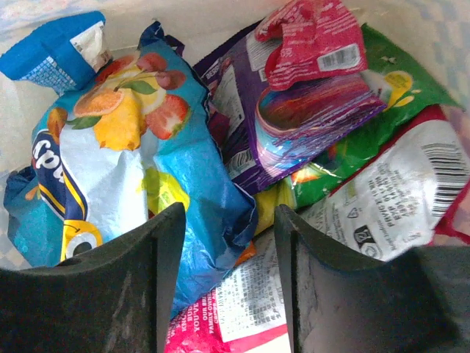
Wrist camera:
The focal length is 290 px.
gripper advance to level with the large blue snack packet located at <132, 169>:
28 mm
the large blue snack packet located at <132, 169> left or right of hand:
left
